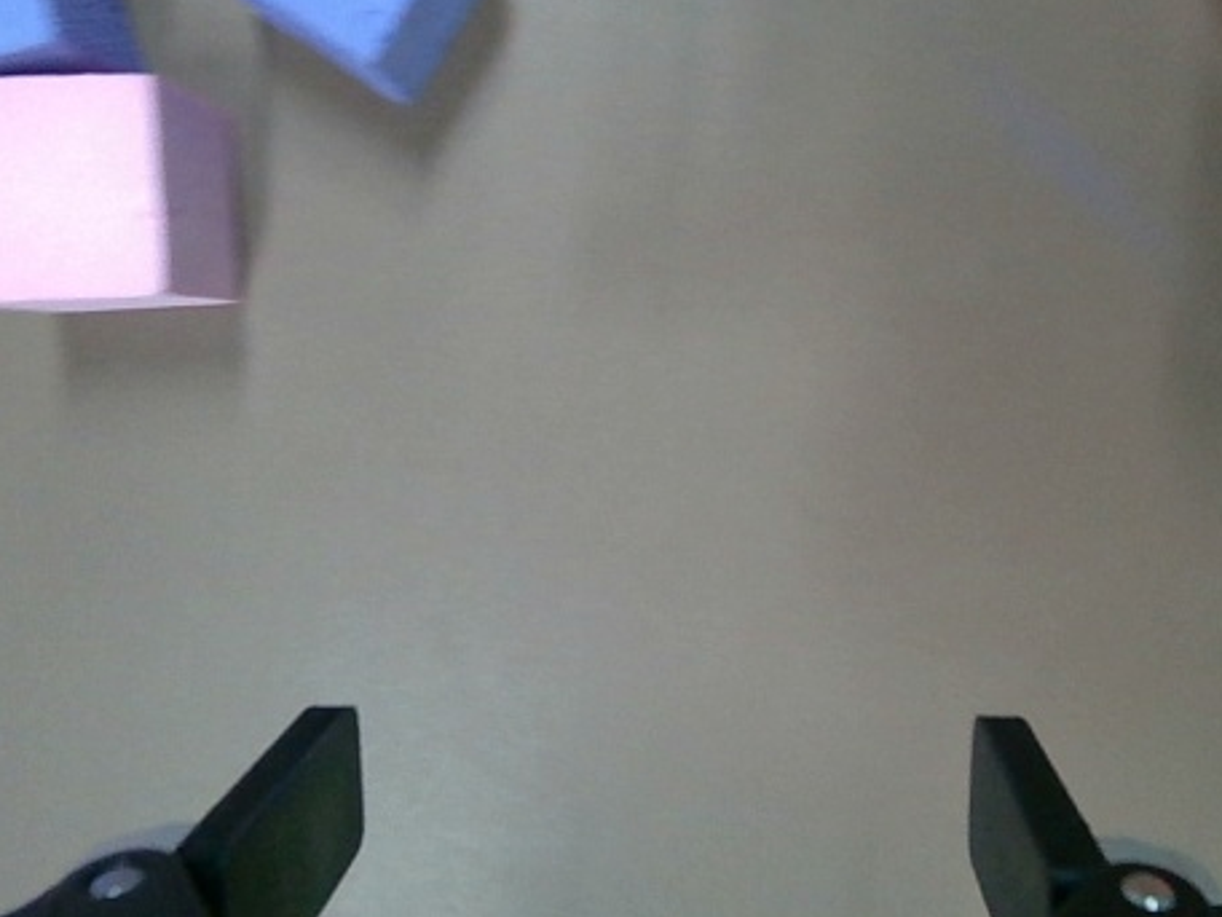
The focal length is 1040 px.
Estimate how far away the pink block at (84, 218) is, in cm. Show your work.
Physical size ≈ 6.6 cm
Edges: (78, 73), (88, 309)
Size in pixels = √((88 − 78)² + (309 − 73)²) = 236 px
Depth = focal length × physical size / size in pixels = 1040 × 6.6 / 236 = 29.1 cm
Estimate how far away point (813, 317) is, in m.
0.373
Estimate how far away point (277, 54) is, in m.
0.351
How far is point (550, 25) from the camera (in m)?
0.359
